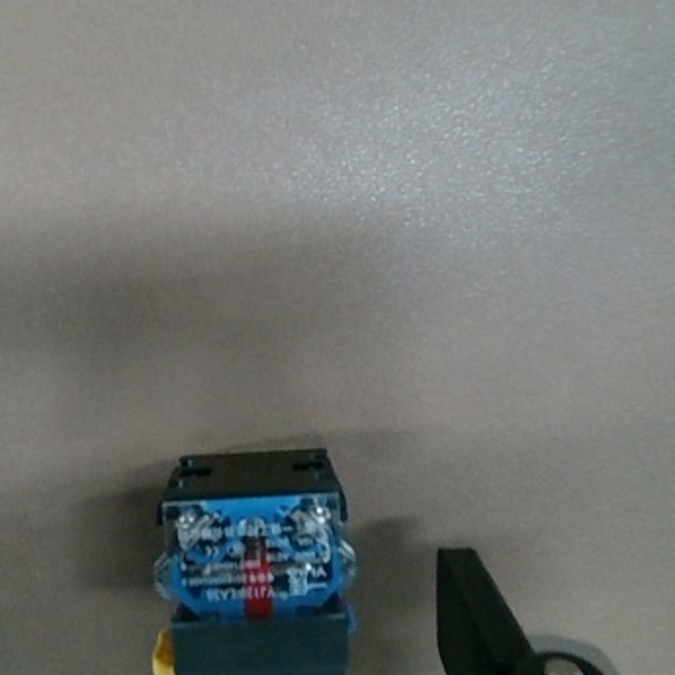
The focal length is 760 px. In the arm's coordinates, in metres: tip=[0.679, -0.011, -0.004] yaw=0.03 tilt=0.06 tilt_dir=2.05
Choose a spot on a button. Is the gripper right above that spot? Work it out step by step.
Button: at (251, 570)
Spot straight below the gripper: (214, 564)
Gap right in the image ≈ 0.009 m
Gap up in the image ≈ 0.010 m
Image right, in the arm's axes = (cos(yaw), sin(yaw)) = (cos(0.03), sin(0.03)) = (1.000, 0.030)
Image up, in the arm's axes = (-sin(yaw), cos(yaw)) = (-0.030, 1.000)
Move = gap right × image right + gap up × image up = 0.009 × (1.000, 0.030) + 0.010 × (-0.030, 1.000) = (0.009, 0.010) m
Target = tip + move = (0.679, -0.011) + (0.009, 0.010) = (0.688, -0.001) m
Distance to move = √(0.009² + 0.010²) = 0.013 m
Lined up (within 0.02 m)? 0.013 < 0.02, so yes
